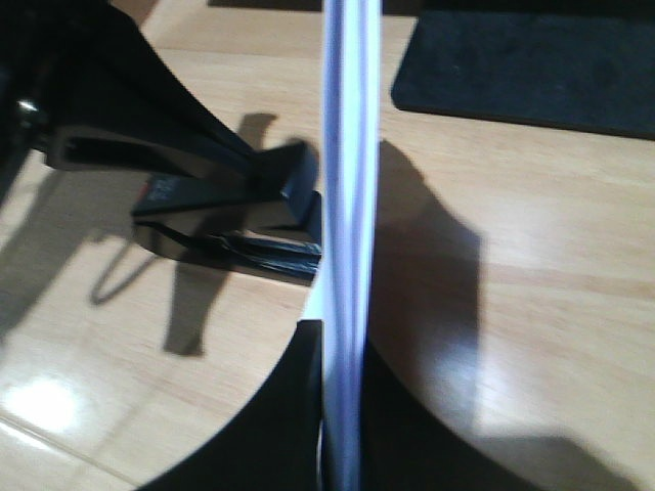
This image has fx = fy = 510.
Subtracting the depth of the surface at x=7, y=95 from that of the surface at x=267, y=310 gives fourteen centimetres.
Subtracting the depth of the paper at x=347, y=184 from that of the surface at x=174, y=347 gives nineteen centimetres.
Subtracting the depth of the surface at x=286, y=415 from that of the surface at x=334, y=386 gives three centimetres.
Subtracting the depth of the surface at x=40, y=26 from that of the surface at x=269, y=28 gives twenty-six centimetres.
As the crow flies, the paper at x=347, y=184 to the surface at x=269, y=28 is thirty-six centimetres.
